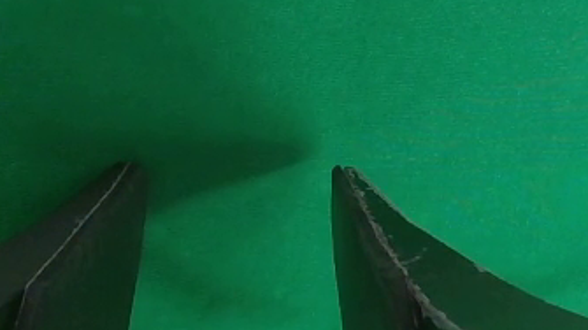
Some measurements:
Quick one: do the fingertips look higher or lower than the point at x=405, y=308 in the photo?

Higher.

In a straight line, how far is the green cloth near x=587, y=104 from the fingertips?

4.2 inches.

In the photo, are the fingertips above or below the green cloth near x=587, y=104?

Below.

